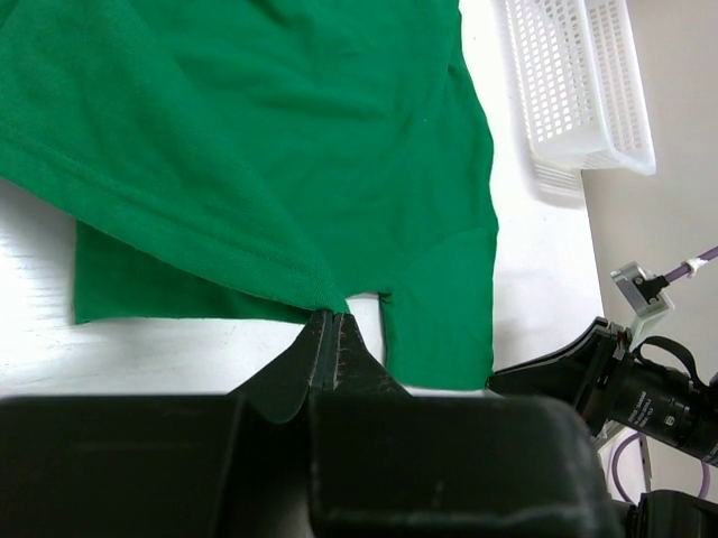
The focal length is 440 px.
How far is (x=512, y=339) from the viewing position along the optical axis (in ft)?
1.639

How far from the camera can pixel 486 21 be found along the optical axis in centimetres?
56.8

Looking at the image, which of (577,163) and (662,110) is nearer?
(577,163)

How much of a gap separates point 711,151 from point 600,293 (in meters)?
0.261

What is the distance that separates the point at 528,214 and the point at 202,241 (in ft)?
1.594

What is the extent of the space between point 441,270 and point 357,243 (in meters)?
0.112

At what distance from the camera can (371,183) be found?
0.365 m

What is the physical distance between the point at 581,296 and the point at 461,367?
0.356 m

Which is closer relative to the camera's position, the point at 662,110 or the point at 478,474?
the point at 478,474

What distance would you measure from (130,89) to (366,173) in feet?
0.634

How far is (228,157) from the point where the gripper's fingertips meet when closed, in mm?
113

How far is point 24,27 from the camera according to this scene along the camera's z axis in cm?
20.2

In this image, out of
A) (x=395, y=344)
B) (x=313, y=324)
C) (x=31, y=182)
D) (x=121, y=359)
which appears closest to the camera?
(x=313, y=324)

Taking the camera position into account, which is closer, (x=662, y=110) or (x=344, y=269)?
(x=344, y=269)

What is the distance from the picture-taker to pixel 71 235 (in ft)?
0.688

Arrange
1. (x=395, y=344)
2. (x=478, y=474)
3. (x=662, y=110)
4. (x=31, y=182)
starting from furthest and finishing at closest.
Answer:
(x=662, y=110) > (x=395, y=344) > (x=31, y=182) > (x=478, y=474)

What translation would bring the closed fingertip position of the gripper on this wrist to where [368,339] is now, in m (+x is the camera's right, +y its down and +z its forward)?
(0.019, 0.034, 0.192)

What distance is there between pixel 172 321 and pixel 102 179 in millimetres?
80

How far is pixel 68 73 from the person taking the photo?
0.672ft

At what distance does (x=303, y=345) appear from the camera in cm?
11.0

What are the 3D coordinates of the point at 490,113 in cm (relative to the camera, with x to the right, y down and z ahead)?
(17.3, -19.7, 54.2)

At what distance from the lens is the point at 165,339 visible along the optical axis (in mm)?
234

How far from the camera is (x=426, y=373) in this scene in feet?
1.252

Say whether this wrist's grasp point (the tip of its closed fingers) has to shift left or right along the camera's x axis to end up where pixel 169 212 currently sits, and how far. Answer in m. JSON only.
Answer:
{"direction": "left", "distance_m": 0.079}

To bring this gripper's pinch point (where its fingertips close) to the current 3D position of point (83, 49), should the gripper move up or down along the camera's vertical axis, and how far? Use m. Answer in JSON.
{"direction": "up", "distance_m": 0.123}

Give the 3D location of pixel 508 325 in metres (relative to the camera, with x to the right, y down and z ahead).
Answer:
(0.179, 0.059, 0.497)

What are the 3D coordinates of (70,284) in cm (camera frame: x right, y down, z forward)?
(-13.3, 0.5, 20.7)
